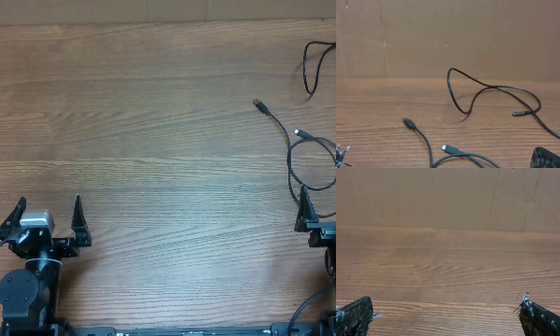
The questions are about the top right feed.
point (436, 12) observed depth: 55.7 cm.
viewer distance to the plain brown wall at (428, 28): 57.5 cm.
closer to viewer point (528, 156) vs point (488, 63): Point (528, 156).
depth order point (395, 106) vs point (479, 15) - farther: Point (479, 15).
